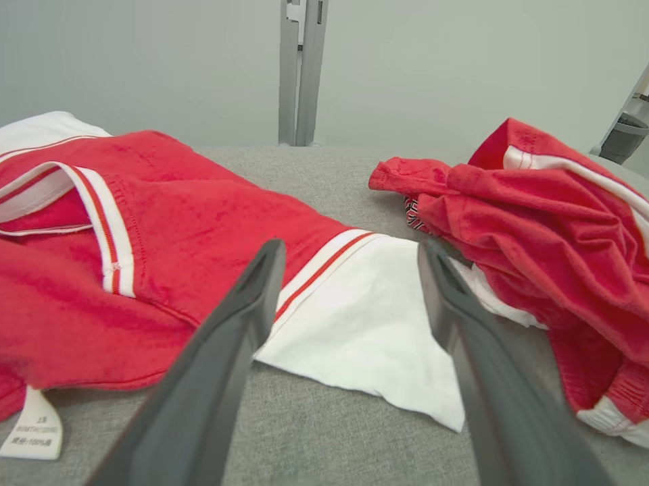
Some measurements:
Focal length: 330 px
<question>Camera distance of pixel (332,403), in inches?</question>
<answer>6.8 in</answer>
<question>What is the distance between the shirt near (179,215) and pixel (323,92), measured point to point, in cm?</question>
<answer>53.3 cm</answer>
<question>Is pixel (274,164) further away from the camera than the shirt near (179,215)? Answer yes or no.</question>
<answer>yes</answer>
